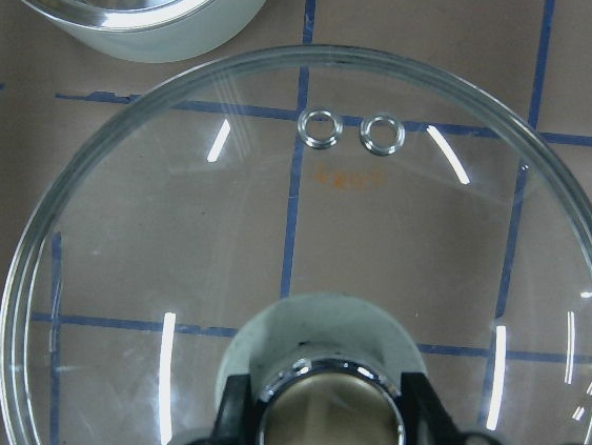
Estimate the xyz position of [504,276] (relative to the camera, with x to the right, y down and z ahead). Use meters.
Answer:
(0.222, 0.057, 0.524)

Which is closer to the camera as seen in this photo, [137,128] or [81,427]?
[137,128]

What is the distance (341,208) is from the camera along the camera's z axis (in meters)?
0.51

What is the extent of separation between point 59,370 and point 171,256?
0.512ft

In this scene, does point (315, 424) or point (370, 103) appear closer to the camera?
point (315, 424)

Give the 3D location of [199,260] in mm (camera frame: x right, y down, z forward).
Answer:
(-100, 39, 502)

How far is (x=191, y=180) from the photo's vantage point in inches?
19.22

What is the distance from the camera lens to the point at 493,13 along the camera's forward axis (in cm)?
48.8

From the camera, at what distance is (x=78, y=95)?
1.609 feet

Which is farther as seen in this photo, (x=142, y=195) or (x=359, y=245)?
(x=359, y=245)

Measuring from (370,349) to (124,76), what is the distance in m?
0.43

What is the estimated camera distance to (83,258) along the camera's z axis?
1.625 ft

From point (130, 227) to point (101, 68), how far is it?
161mm

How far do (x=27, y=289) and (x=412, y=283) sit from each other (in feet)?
1.34

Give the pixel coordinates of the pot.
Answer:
[298, 246]

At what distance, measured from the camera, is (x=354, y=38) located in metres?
0.49

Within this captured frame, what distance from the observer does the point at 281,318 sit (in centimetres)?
16.4

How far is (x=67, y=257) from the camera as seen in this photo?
49.5 centimetres
